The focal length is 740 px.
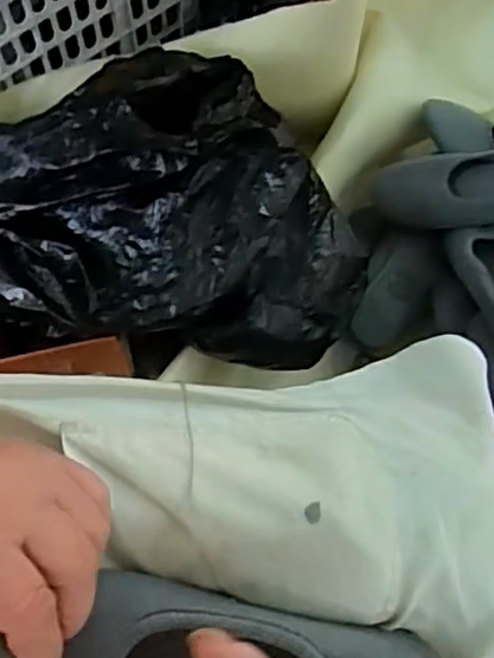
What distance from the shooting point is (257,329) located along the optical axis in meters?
0.688

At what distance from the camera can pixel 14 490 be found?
283 mm

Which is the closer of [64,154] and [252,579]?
[252,579]

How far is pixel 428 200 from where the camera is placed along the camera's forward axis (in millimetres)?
833

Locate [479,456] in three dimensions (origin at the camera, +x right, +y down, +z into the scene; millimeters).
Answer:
(114, 63, 367)

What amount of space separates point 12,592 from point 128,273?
0.459m

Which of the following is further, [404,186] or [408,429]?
[404,186]

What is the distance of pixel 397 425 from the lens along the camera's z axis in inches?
14.95

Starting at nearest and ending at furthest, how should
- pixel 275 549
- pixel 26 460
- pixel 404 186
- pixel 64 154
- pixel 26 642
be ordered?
pixel 26 642
pixel 26 460
pixel 275 549
pixel 64 154
pixel 404 186

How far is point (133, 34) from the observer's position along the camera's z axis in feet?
3.100

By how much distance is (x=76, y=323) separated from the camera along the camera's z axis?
648 mm

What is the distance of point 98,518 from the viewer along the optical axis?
30.5 centimetres

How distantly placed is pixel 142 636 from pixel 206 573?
1.66 inches

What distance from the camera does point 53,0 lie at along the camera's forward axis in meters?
0.821

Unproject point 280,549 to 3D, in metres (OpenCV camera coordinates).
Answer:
(0.015, 0.100, 0.334)

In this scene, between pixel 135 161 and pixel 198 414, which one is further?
pixel 135 161

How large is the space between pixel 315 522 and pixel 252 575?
3.7 cm

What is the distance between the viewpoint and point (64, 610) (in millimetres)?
284

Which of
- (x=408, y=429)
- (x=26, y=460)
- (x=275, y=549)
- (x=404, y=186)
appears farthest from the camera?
(x=404, y=186)

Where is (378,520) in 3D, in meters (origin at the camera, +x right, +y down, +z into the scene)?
(0.061, 0.088, 0.341)

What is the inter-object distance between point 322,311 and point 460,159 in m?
0.273

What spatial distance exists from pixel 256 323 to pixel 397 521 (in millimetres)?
363

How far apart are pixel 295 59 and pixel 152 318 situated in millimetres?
393
